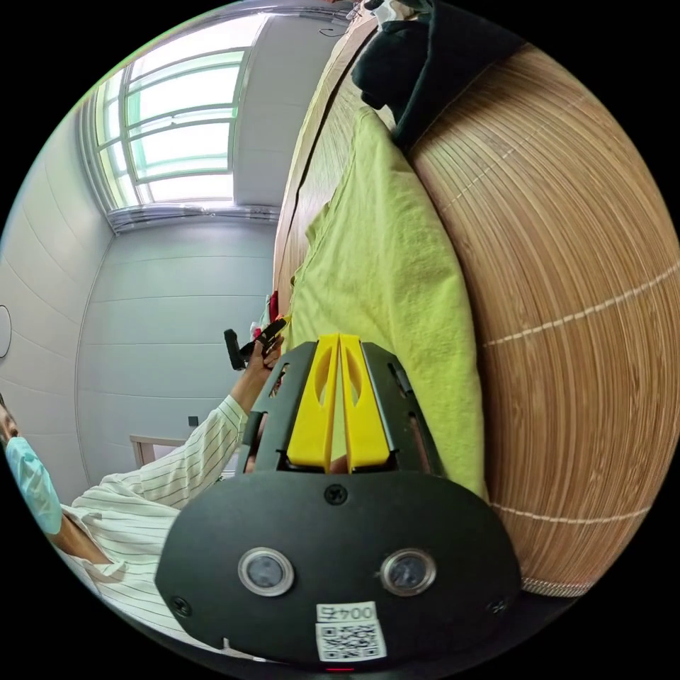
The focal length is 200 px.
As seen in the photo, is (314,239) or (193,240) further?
(193,240)

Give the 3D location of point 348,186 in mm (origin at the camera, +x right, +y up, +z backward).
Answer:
(6, 169, -170)

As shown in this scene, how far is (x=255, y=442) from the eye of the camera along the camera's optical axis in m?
0.064

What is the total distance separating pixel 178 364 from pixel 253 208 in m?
1.799

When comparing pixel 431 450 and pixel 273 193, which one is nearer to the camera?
pixel 431 450

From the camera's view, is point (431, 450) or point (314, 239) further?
point (314, 239)

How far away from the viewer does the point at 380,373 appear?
0.290ft

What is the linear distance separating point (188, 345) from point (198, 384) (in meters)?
0.376

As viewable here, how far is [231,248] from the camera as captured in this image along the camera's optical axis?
5.912ft

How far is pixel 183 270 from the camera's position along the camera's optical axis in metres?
1.554

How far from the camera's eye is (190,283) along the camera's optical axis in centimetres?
157.4

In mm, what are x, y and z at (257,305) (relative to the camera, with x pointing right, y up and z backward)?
(-854, 408, -1845)

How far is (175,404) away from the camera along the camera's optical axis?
1.335m

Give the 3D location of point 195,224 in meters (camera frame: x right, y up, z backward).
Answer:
(-1.691, 1.386, -1.630)

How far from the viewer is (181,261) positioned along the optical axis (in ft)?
5.077

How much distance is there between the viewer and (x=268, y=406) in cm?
7.4

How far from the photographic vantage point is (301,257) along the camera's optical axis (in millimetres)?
439

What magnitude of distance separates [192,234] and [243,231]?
23.70 inches

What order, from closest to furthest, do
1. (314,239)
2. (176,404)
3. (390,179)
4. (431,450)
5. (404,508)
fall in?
(404,508), (431,450), (390,179), (314,239), (176,404)

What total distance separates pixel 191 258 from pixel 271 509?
2415 mm

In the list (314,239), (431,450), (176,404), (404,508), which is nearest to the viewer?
(404,508)

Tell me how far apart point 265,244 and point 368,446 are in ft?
7.956
